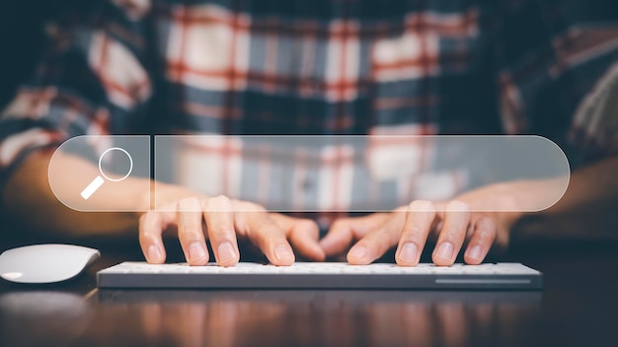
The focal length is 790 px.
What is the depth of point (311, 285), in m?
0.499
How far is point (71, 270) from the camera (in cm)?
51.6
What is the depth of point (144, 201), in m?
0.680
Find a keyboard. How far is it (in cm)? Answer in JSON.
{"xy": [322, 277], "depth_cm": 50.0}
